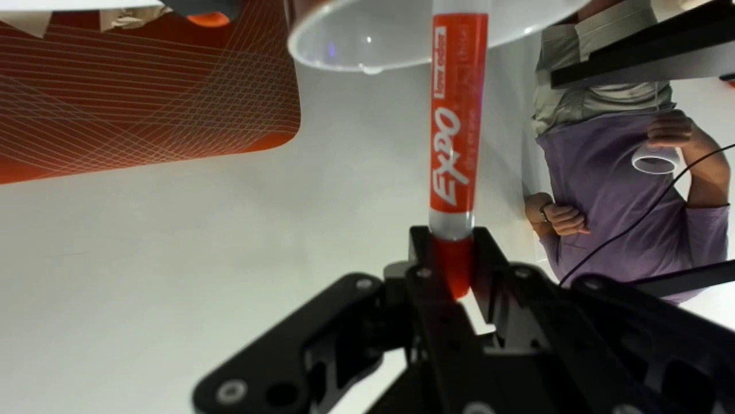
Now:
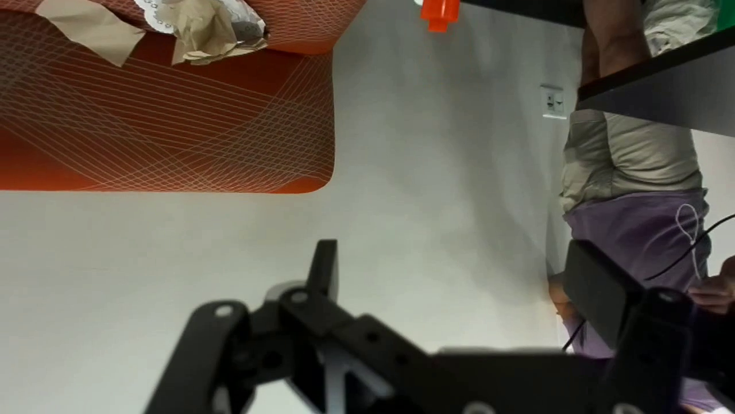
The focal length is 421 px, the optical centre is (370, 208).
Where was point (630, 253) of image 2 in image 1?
[600, 173]
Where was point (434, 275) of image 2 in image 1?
[413, 210]
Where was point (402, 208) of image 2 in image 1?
[376, 148]
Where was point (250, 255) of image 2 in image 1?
[227, 217]
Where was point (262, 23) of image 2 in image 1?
out of view
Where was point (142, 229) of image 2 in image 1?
[110, 208]
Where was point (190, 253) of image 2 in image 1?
[166, 225]
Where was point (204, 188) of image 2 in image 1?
[167, 159]
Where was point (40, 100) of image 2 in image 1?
out of view
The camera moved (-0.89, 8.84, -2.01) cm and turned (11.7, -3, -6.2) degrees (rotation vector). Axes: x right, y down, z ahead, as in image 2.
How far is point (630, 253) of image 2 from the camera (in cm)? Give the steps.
In image 1: (600, 173)
Lens distortion: small
With the camera's turn undone = (600, 173) rotated by (-11.7, 3, 6.2) degrees = (630, 287)
Parallax in y = 287 - 253 = 34 px
Pixels from centre = 287 - 208 = 79 px
Depth = (focal length * move down - pixels from centre * move ahead) / parallax = (421 * 8.84 - 79 * (-2.01)) / 34 = (3721.64 - (-158.79)) / 34 = 3880.43 / 34 = 114.1 cm
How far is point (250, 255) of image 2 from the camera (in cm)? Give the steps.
In image 1: (227, 217)
Lens distortion: small
With the camera's turn undone = (227, 217) rotated by (-11.7, 3, 6.2) degrees = (244, 289)
Parallax in y = 289 - 255 = 34 px
Pixels from centre = 289 - 208 = 81 px
Depth = (focal length * move down - pixels from centre * move ahead) / parallax = (421 * 8.84 - 81 * (-2.01)) / 34 = (3721.64 - (-162.81)) / 34 = 3884.45 / 34 = 114.2 cm
